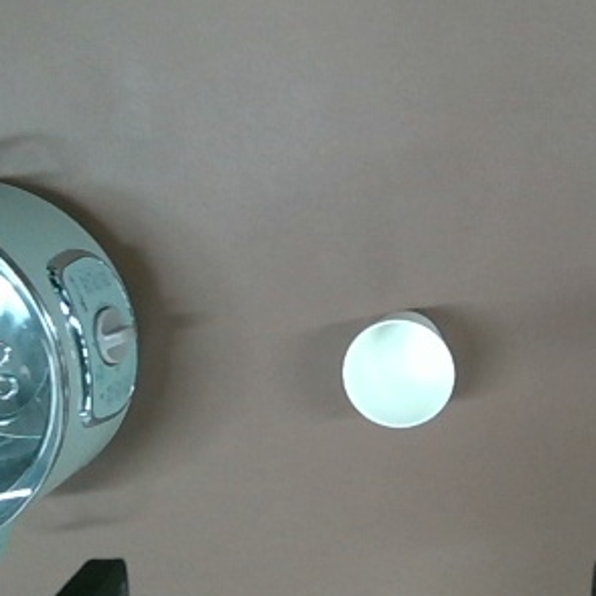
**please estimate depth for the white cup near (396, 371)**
553 mm

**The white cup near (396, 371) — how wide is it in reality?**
76 mm

